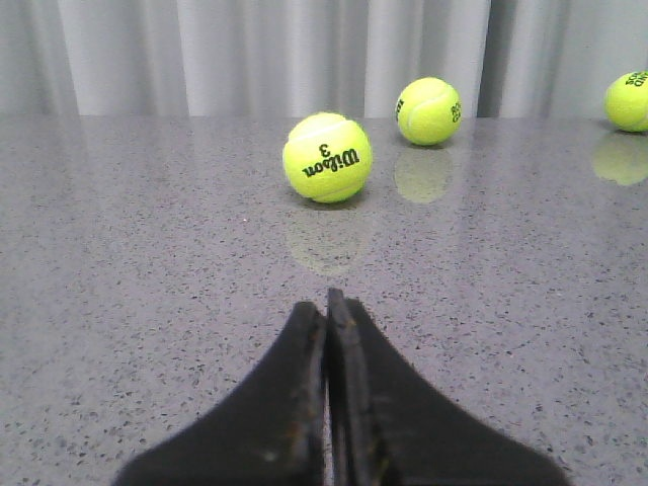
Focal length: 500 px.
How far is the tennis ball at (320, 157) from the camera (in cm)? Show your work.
Actual size ≈ 6.7 cm
Opposite edges: (282, 157), (372, 157)
Apparent size = 372 - 282 = 90 px
Depth = focal length · actual size / apparent size = 500 · 6.7 / 90 = 37.2 cm
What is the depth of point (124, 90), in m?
0.655
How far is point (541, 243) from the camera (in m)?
0.326
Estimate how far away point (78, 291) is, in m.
0.282
